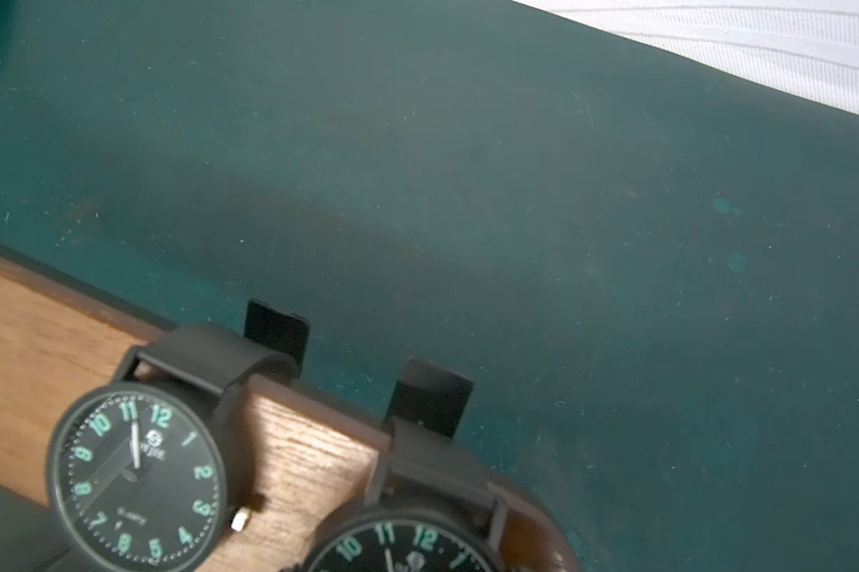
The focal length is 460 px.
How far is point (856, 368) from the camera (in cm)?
30.8
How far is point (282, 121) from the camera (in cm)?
33.8
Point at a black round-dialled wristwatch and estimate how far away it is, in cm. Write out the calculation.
Location: (149, 456)
Edge pixels: (68, 411), (250, 486)
Size in pixels = √((250 - 68)² + (486 - 411)²) = 197 px
True size ≈ 4.0 cm
Distance = focal length × true size / size in pixels = 460 × 4.0 / 197 = 9.3 cm
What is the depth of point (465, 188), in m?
0.331
